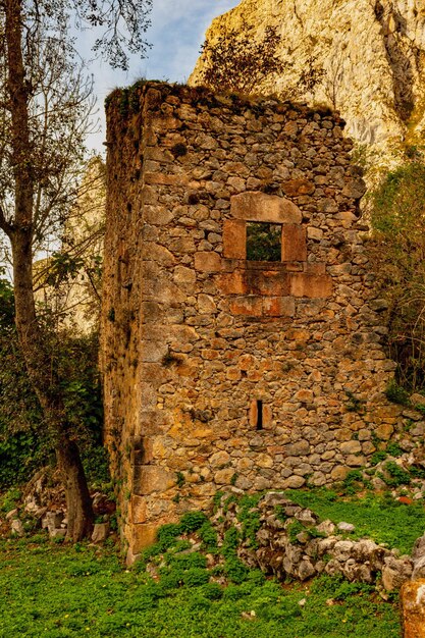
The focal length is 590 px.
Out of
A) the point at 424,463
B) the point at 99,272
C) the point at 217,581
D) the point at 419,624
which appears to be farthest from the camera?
the point at 99,272

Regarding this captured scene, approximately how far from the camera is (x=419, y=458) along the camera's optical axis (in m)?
7.93

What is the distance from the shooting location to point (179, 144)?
25.5 ft

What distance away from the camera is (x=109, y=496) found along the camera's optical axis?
969 cm

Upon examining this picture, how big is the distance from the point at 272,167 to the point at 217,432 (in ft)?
12.1

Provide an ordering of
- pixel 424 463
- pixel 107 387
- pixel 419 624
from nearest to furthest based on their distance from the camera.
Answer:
pixel 419 624, pixel 424 463, pixel 107 387

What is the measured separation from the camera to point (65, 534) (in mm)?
9039

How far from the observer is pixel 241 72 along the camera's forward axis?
48.3 ft

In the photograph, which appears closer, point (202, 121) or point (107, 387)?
point (202, 121)

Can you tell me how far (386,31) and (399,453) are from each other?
137ft

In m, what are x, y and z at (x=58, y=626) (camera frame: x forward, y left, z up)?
(5.73, 1.50, -2.99)

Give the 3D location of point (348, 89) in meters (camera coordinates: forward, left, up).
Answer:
(40.81, -9.40, 15.94)

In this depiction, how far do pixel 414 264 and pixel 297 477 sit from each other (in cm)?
576

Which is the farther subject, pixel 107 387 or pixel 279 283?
pixel 107 387

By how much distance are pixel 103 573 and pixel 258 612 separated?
2414mm

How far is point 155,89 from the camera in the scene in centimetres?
774

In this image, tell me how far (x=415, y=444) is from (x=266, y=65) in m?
10.3

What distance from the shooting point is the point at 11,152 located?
9094 mm

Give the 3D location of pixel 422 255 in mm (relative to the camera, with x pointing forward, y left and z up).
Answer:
(11281, -4024, 1221)

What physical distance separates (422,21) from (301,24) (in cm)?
988

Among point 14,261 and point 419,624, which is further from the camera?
point 14,261

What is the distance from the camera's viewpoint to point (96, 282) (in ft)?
54.4

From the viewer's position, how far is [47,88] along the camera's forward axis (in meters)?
10.2
